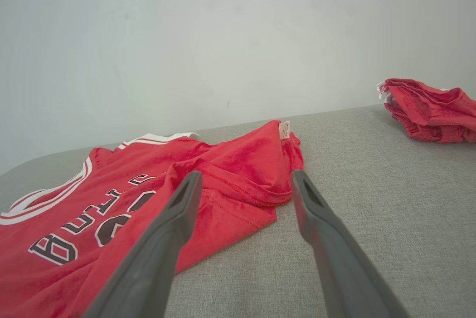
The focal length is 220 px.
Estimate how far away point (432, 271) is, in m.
0.162
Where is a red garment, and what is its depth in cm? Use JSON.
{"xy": [43, 259], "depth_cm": 21.5}
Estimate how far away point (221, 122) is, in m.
0.624
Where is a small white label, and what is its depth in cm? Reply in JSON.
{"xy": [284, 130], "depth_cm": 29.5}
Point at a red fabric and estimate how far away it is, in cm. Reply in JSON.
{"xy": [442, 117], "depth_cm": 25.0}
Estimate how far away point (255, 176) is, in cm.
23.6
